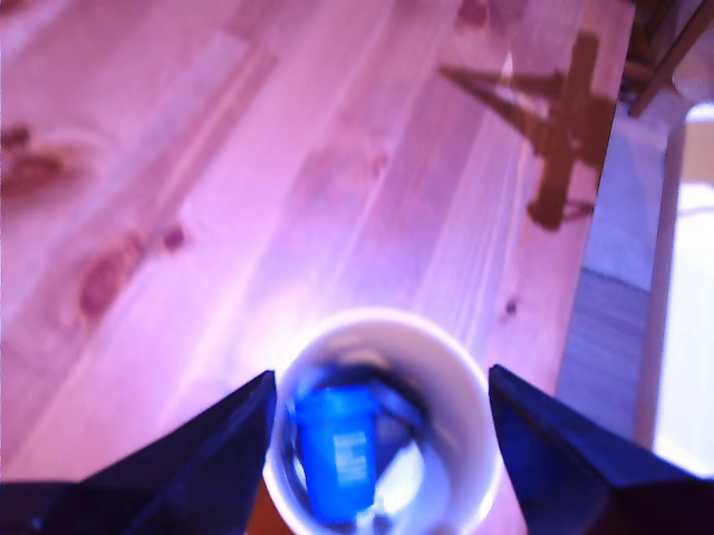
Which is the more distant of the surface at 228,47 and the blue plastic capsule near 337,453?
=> the surface at 228,47
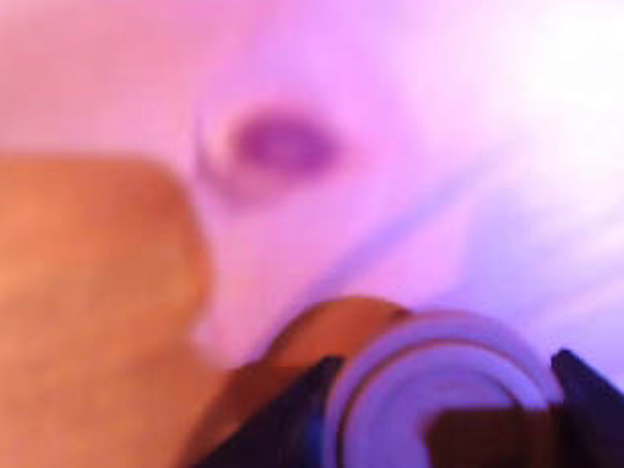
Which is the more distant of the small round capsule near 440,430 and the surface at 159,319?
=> the surface at 159,319
